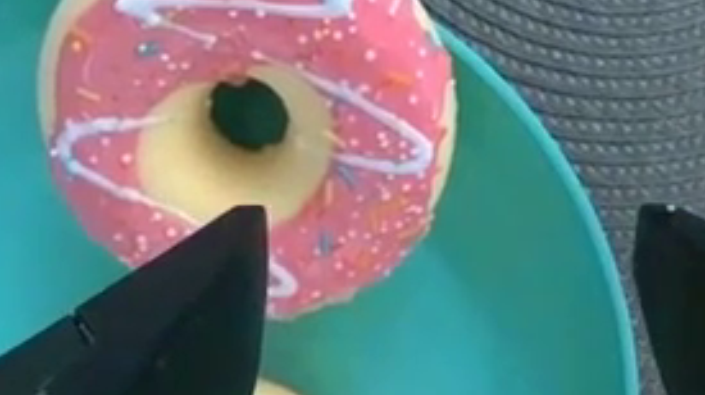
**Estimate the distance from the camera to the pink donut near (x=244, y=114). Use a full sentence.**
The distance from the camera to the pink donut near (x=244, y=114) is 172 millimeters.

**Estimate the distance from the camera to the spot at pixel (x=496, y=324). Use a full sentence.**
The distance from the camera to the spot at pixel (x=496, y=324) is 201 millimeters.

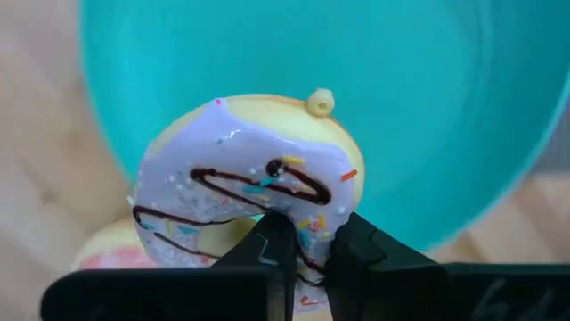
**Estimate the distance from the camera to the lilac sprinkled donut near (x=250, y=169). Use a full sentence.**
The distance from the camera to the lilac sprinkled donut near (x=250, y=169) is 75 millimeters.

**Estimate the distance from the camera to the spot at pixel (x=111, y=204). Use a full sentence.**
The distance from the camera to the spot at pixel (x=111, y=204) is 171 millimeters.

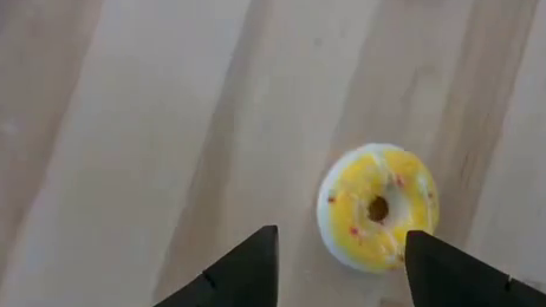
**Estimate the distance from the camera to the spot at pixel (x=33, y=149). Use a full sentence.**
The distance from the camera to the spot at pixel (x=33, y=149) is 137 millimeters.

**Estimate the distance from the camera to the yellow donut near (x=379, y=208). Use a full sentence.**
The distance from the camera to the yellow donut near (x=379, y=208) is 153 millimeters.

